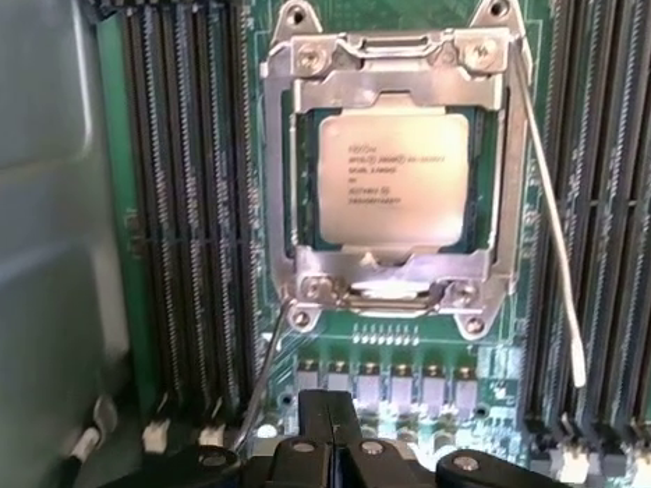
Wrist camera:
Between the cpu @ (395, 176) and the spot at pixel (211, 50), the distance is 67 mm.
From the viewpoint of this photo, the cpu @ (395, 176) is 162 mm away.
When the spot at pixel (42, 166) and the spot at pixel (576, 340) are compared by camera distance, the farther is the spot at pixel (576, 340).
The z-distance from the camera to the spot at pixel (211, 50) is 164 mm.
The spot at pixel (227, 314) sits 186 mm from the camera.
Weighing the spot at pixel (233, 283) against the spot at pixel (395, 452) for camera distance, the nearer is the spot at pixel (395, 452).
